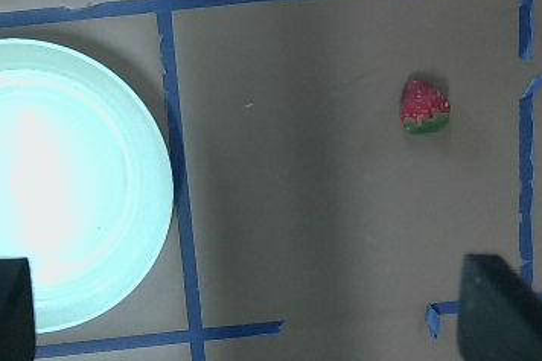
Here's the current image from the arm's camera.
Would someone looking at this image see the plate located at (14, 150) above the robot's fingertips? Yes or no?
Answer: Yes.
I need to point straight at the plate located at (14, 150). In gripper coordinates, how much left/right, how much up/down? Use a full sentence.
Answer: The sideways and vertical offset from the gripper's axis to the plate located at (14, 150) is 13.7 centimetres left and 5.7 centimetres down.
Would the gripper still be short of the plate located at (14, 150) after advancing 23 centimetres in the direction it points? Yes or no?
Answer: yes
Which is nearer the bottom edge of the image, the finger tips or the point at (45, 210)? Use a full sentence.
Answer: The finger tips are closer to the bottom edge than the point at (45, 210).
